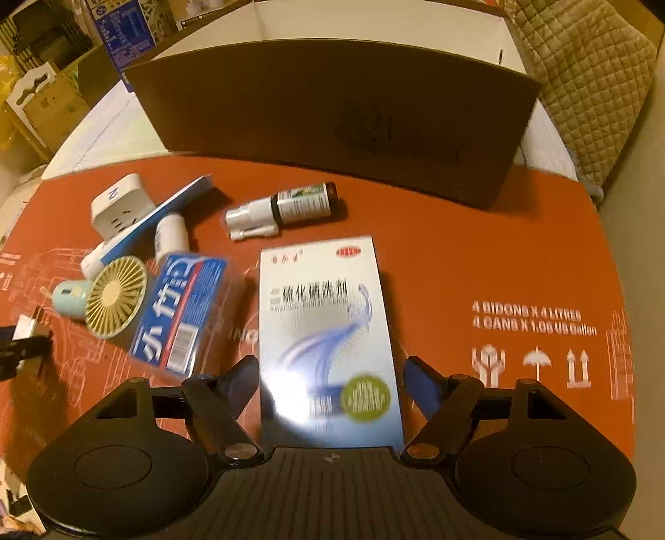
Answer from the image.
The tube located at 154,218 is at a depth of 21.2 cm.
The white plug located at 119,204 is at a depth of 20.8 cm.
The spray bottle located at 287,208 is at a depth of 21.2 cm.
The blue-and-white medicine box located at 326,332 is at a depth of 13.1 cm.
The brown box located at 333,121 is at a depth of 19.8 cm.
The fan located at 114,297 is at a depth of 17.4 cm.
